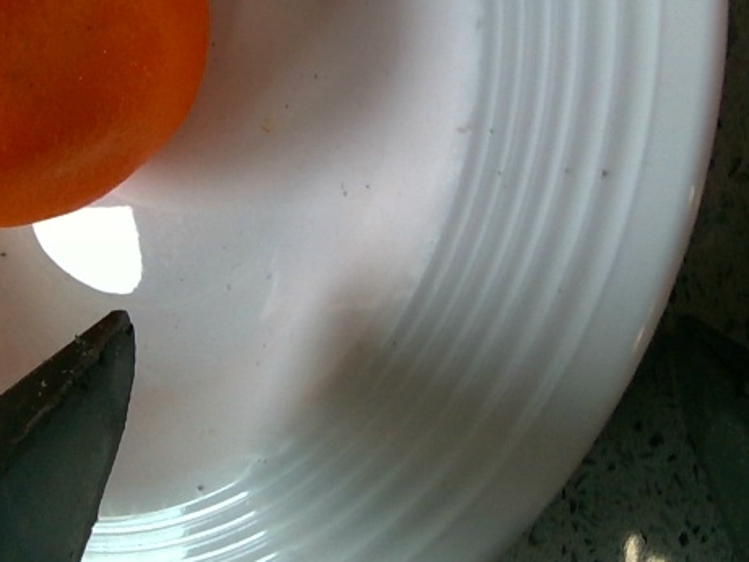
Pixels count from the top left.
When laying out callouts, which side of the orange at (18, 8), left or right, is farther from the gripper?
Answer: left
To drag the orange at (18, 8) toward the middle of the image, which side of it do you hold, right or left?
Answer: right
